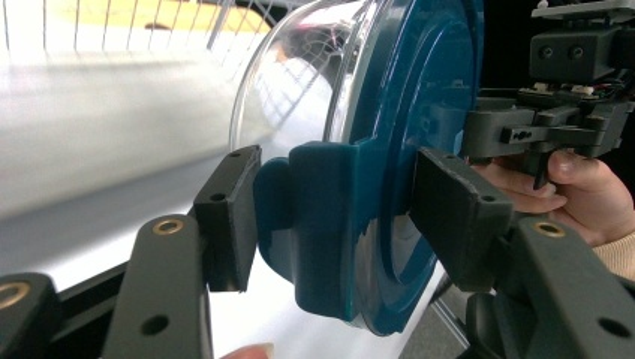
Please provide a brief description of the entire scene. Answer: A dark gripper in the foreground holds a transparent container by its blue lid above a white surface. At the right, a person's hand holds another dark mechanical device. A wire grid with something yellow behind it is visible at the top left.
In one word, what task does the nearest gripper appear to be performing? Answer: Grasping
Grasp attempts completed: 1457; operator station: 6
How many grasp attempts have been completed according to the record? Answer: 1457 grasp attempts
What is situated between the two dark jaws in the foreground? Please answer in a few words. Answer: Part of a blue lid
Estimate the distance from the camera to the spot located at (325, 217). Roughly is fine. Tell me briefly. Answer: Somewhere near 9 cm.
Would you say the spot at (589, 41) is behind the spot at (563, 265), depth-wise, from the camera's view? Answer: yes
